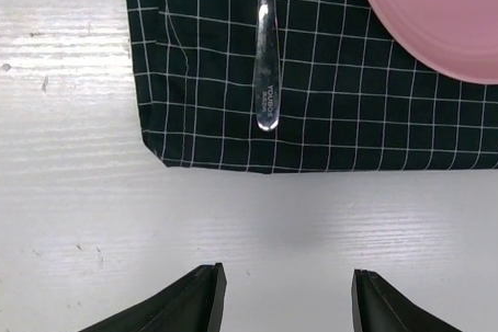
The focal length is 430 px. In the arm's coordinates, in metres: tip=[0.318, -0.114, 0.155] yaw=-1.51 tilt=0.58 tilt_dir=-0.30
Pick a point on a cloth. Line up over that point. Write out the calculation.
Cloth: pixel (362, 105)
Spot straight below the gripper: (244, 183)
Error right in the image ≈ 0.073 m
Error up in the image ≈ 0.050 m
Image right, in the arm's axes = (cos(yaw), sin(yaw)) = (cos(-1.51), sin(-1.51)) = (0.061, -0.998)
Image up, in the arm's axes = (-sin(yaw), cos(yaw)) = (0.998, 0.061)
Move = error right × image right + error up × image up = 0.073 × (0.061, -0.998) + 0.050 × (0.998, 0.061) = (0.054, -0.070) m
New position = tip + move = (0.318, -0.114) + (0.054, -0.070) = (0.372, -0.184) m
Distance to move = √(0.054² + (-0.070)²) = 0.088 m
Lined up before the move (within 0.02 m)? 0.088 ≥ 0.02, so no
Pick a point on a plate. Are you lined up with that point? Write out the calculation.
Plate: pixel (482, 22)
Spot straight below the gripper: (244, 183)
Error right in the image ≈ 0.149 m
Error up in the image ≈ 0.099 m
Image right, in the arm's axes = (cos(yaw), sin(yaw)) = (cos(-1.51), sin(-1.51)) = (0.061, -0.998)
Image up, in the arm's axes = (-sin(yaw), cos(yaw)) = (0.998, 0.061)
Move = error right × image right + error up × image up = 0.149 × (0.061, -0.998) + 0.099 × (0.998, 0.061) = (0.108, -0.143) m
New position = tip + move = (0.318, -0.114) + (0.108, -0.143) = (0.426, -0.257) m
Distance to move = √(0.108² + (-0.143)²) = 0.179 m
Lined up (within 0.02 m)? 0.179 ≥ 0.02, so no
